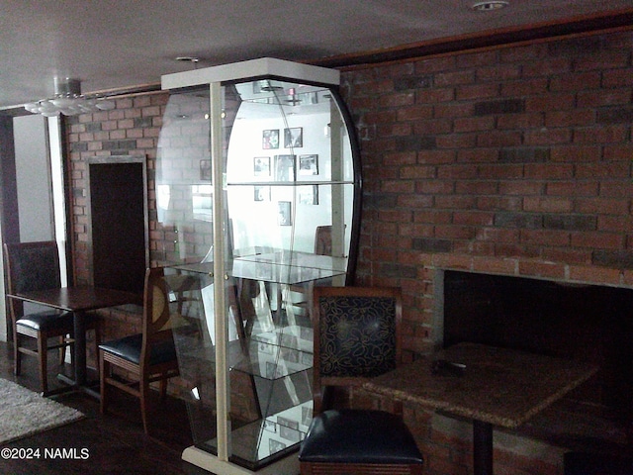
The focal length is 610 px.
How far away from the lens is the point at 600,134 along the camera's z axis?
96.4 inches

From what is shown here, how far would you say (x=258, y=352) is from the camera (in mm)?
3207

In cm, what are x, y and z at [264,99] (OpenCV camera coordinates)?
(-25, -68, 300)

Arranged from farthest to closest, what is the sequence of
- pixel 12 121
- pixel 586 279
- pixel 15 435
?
pixel 12 121 → pixel 15 435 → pixel 586 279

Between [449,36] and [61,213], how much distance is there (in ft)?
12.1

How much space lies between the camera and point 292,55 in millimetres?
3135

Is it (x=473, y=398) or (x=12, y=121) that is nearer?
(x=473, y=398)

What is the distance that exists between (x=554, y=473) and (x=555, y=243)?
39.8 inches

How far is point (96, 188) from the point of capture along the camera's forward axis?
15.9 ft

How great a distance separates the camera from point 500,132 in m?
2.71

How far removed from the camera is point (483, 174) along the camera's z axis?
9.13ft

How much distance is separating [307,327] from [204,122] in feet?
3.80

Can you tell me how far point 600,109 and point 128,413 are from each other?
132 inches

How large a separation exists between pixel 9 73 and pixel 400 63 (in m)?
2.28

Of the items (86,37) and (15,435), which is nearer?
(86,37)

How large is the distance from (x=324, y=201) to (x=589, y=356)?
144 centimetres

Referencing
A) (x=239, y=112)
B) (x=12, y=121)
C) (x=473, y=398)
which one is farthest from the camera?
(x=12, y=121)

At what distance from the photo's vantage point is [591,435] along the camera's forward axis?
262cm

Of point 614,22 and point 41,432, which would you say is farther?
point 41,432

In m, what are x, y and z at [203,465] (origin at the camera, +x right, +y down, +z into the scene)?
(-0.60, 1.21, 3.27)

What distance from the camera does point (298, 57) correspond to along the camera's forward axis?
319 centimetres

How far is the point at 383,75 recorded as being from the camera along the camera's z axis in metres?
3.08

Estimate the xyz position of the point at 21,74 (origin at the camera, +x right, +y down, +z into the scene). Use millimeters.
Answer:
(-1747, -963, 3633)
